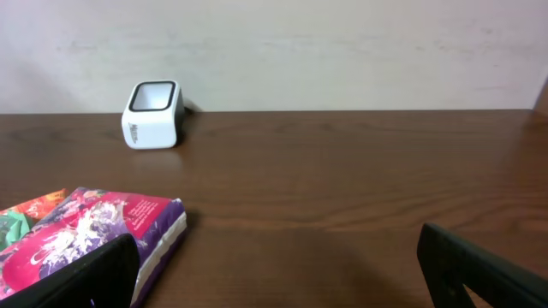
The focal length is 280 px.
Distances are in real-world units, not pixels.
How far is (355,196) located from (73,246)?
307 millimetres

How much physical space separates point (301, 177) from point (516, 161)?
337 millimetres

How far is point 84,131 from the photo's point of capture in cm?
54.9

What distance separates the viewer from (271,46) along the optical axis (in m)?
0.544

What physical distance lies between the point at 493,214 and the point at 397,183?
111 millimetres

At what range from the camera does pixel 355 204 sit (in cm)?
35.0

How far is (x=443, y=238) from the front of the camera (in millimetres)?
82

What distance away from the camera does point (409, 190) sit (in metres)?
0.372

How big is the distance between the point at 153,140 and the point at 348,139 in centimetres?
33.8

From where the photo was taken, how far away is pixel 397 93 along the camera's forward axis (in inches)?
22.97

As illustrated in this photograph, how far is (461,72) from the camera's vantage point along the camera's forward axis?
1.827 feet

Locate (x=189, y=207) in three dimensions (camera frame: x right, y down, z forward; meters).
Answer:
(-0.104, 0.069, 0.353)

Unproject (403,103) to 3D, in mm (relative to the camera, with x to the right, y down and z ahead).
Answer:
(284, -105, 594)

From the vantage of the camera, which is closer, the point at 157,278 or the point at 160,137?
the point at 157,278

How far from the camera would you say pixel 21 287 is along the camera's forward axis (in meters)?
0.201

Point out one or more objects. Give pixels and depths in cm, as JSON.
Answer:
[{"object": "white barcode scanner", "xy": [155, 113], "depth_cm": 45.8}, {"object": "purple packet", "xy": [95, 233], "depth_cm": 22.9}]

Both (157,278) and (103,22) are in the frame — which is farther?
(103,22)

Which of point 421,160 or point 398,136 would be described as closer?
point 421,160
